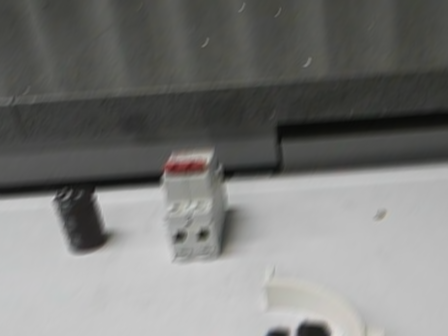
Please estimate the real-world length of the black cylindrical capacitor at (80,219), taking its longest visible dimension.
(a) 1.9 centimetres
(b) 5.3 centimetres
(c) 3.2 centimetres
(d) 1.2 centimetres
(b) 5.3 centimetres

